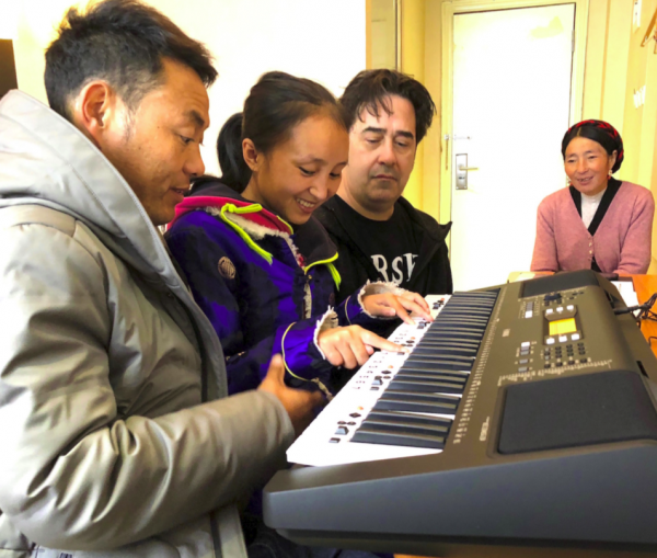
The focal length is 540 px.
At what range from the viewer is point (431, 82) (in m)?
4.12

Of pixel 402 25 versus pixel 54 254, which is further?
pixel 402 25

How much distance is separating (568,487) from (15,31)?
2096mm

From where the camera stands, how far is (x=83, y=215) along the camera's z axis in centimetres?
58

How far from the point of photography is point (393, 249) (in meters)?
1.53

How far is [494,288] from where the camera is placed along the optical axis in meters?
1.08

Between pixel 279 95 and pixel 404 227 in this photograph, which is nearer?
pixel 279 95

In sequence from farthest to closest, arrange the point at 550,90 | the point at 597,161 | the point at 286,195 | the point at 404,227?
the point at 550,90, the point at 597,161, the point at 404,227, the point at 286,195

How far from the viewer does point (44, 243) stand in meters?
0.51

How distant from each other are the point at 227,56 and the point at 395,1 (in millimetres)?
1446

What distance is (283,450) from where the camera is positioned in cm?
63

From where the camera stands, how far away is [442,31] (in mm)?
4059

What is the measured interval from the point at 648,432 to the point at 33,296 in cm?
52

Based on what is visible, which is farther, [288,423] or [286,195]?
[286,195]

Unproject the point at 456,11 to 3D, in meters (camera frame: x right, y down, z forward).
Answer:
(0.95, -1.99, 4.03)

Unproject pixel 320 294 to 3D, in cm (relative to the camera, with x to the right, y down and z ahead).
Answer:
(-2, 3, 104)

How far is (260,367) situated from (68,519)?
0.37 meters

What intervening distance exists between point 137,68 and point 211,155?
4.55ft

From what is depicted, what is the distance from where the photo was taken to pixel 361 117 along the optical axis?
4.86 ft

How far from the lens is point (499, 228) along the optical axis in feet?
13.9

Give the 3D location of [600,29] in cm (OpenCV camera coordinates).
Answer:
(190, -174, 378)

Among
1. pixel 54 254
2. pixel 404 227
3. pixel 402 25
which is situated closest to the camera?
pixel 54 254

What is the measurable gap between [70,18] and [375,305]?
2.22 ft
